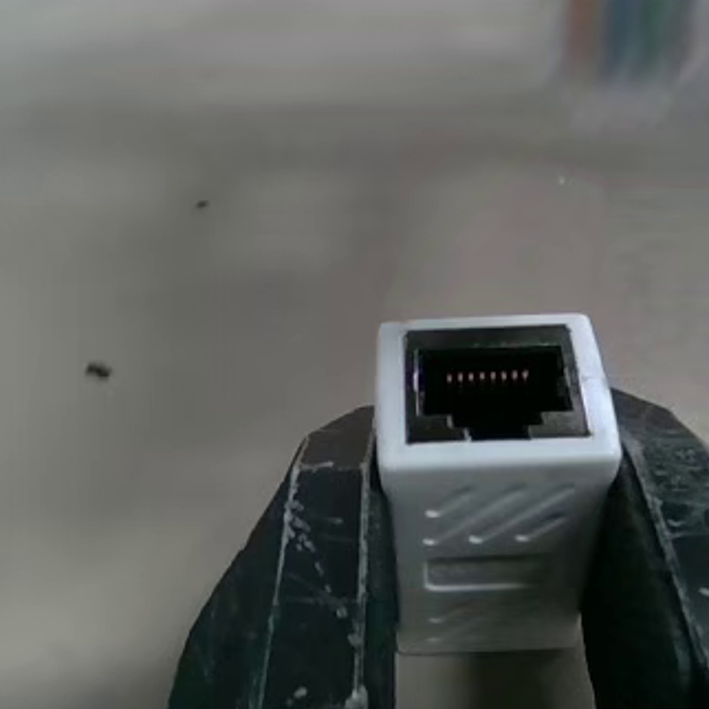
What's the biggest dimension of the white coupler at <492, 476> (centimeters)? ~3.5 centimeters
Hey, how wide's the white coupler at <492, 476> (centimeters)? ~2.0 centimeters
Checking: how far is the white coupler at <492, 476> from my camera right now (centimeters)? ~7.6 centimeters
